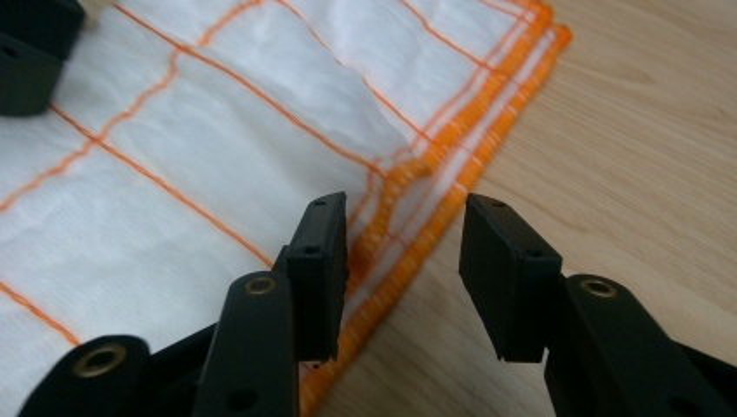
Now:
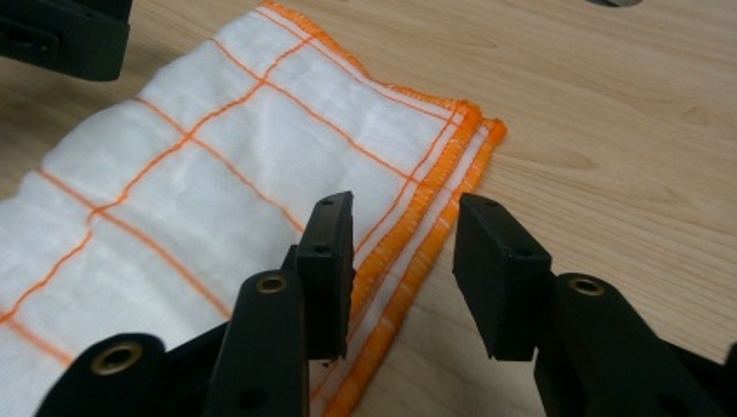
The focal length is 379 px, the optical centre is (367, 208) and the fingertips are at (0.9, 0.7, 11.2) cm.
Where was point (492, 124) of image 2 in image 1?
[560, 30]
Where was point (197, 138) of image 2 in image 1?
out of view
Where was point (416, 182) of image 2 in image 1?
[488, 69]
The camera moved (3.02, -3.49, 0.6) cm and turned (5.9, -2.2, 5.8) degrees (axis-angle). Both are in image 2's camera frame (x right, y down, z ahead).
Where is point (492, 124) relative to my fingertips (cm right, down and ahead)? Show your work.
In image 1: (560, 30)
Lens distortion: small
Without the rotation = (560, 30) rotated by (-5.9, 2.2, -5.8) degrees = (553, 54)
Disparity in y = 54 - 124 = -70 px
Pixels from centre = 54 - 208 = -154 px
Depth = (focal length * move down - pixels from centre * move ahead) / disparity = (379 * (-3.49) - (-154) * 0.6) / (-70) = (-1322.71 - (-92.4)) / (-70) = -1230.31 / (-70) = 17.6 cm
Right of the camera = (x - centre x) * depth / focal length = (492 - 367) * 17.6 / 379 = 5.8 cm
Down from the camera = (y - centre y) * depth / focal length = (124 - 208) * 17.6 / 379 = -3.9 cm
From the fingertips = (right, down, depth) - fingertips = (5.8, -3.9, 17.6) - (0.9, 0.7, 11.2) = (4.9, -4.6, 6.4) cm
Between the fingers? no
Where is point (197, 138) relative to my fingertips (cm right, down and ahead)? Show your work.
In image 1: out of view, so can't triangulate
Depth: about 14.5 cm
Right of the camera = (x - centre x) * depth / focal length = (197 - 367) * 14.5 / 379 = -6.5 cm
Down from the camera = (y - centre y) * depth / focal length = (138 - 208) * 14.5 / 379 = -2.7 cm
From the fingertips = (right, down, depth) - fingertips = (-6.5, -2.7, 14.5) - (0.9, 0.7, 11.2) = (-7.4, -3.4, 3.3) cm
Between the fingers? no
